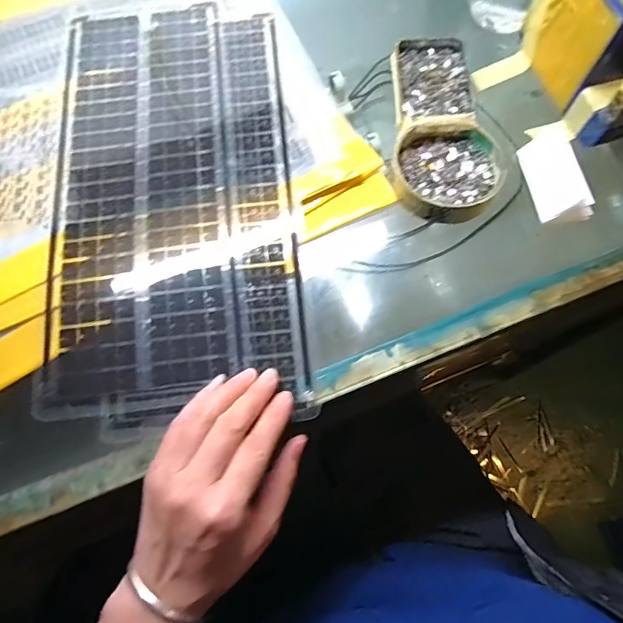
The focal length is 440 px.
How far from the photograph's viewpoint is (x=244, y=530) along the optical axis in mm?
253

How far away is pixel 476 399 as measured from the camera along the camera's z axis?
1077mm

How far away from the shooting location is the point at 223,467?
242mm

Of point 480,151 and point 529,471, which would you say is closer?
point 480,151

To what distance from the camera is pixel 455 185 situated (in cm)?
34.3

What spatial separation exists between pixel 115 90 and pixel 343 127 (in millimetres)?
201

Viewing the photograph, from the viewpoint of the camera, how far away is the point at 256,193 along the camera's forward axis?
0.344 m

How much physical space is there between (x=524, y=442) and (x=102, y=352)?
1.029m

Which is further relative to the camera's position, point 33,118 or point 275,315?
point 33,118

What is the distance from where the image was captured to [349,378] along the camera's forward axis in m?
0.304

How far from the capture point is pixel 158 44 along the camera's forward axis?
0.409 m

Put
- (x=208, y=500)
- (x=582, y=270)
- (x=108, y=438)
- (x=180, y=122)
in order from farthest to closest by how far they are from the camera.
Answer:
(x=180, y=122), (x=582, y=270), (x=108, y=438), (x=208, y=500)

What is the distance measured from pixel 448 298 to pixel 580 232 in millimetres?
202

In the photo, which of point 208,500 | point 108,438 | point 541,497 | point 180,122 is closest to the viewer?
point 208,500

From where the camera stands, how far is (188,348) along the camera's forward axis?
0.308m

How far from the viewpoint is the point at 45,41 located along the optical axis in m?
0.420

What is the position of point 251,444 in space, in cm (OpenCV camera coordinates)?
(-3.4, 7.8, 25.4)

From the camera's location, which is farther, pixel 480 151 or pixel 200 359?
pixel 480 151

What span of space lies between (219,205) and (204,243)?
0.109 ft

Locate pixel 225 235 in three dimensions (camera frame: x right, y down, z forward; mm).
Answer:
(-64, -56, 331)

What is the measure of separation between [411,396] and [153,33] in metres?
0.520

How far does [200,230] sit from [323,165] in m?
0.108

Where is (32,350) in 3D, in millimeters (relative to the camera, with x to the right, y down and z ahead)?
(-193, 28, 307)
